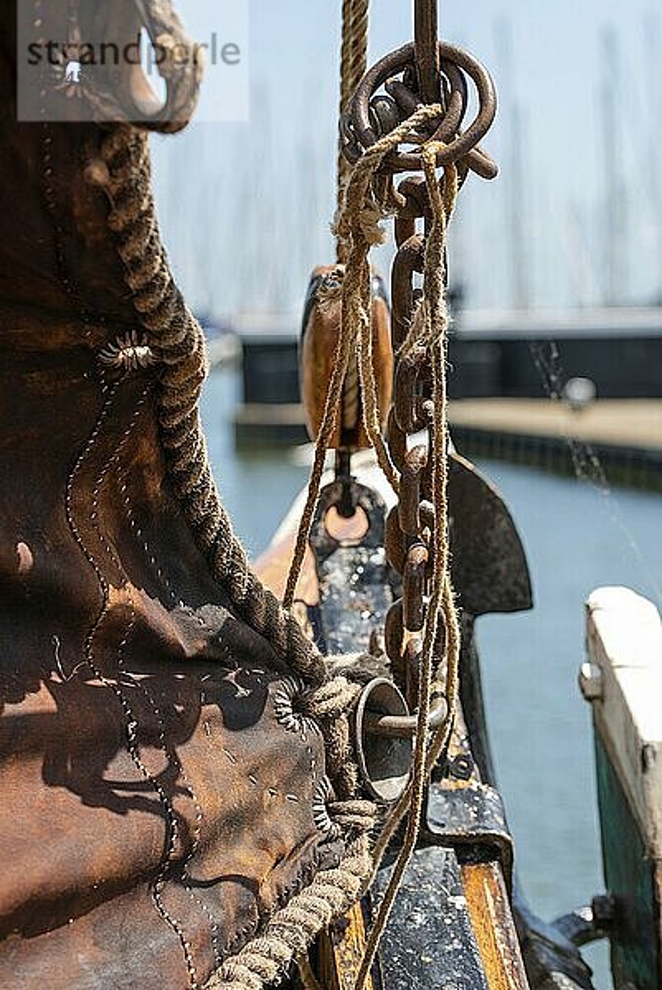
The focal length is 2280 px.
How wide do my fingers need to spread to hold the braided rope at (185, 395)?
0.03 metres

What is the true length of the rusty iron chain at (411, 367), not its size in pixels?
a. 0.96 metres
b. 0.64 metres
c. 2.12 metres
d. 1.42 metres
b. 0.64 metres

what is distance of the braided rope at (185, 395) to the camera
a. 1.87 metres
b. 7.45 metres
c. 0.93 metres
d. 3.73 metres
a. 1.87 metres

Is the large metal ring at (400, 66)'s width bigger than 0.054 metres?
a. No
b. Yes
b. Yes

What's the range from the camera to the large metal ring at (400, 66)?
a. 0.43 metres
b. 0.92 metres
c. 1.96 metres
c. 1.96 metres

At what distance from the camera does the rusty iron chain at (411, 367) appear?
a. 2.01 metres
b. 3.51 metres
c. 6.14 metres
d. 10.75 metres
a. 2.01 metres

